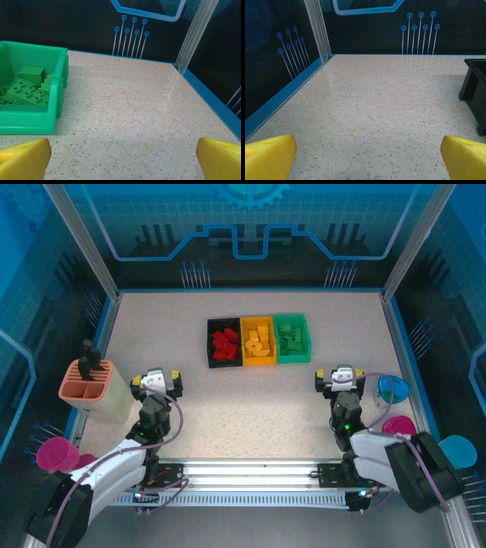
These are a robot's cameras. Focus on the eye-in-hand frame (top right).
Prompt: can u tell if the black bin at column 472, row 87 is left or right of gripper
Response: Hmm, right.

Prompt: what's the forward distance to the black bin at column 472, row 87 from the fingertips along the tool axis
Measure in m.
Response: About 0.180 m, forward only.

